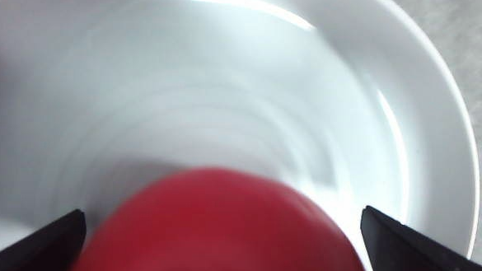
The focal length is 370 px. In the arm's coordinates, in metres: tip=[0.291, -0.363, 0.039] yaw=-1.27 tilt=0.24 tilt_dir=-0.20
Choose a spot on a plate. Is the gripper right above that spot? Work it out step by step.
Plate: pixel (203, 53)
Going straight down, the gripper lands at: (227, 218)
Gap right in the picture ≈ -0.007 m
Gap up in the picture ≈ 0.055 m
Picture right, in the arm's axes = (cos(yaw), sin(yaw)) = (cos(-1.27), sin(-1.27)) = (0.296, -0.955)
Picture up, in the arm's axes = (-sin(yaw), cos(yaw)) = (0.955, 0.296)
Move = gap right * picture right + gap up * picture up = -0.007 * (0.296, -0.955) + 0.055 * (0.955, 0.296) = (0.050, 0.023) m
Target = tip + move = (0.291, -0.363) + (0.050, 0.023) = (0.341, -0.340) m
Distance to move = sqrt(0.050^2 + 0.023^2) = 0.055 m
Lined up (within 0.02 m)? 0.055 >= 0.02, so no
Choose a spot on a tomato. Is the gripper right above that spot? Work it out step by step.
Tomato: pixel (218, 261)
Going straight down, the gripper lands at: (227, 218)
Gap right in the picture ≈ -0.006 m
Gap up in the picture ≈ 0.002 m
Picture right, in the arm's axes = (cos(yaw), sin(yaw)) = (cos(-1.27), sin(-1.27)) = (0.296, -0.955)
Picture up, in the arm's axes = (-sin(yaw), cos(yaw)) = (0.955, 0.296)
Move = gap right * picture right + gap up * picture up = -0.006 * (0.296, -0.955) + 0.002 * (0.955, 0.296) = (0.000, 0.006) m
Target = tip + move = (0.291, -0.363) + (0.000, 0.006) = (0.291, -0.357) m
Distance to move = sqrt(0.000^2 + 0.006^2) = 0.006 m
Lined up (within 0.02 m)? 0.006 < 0.02, so yes
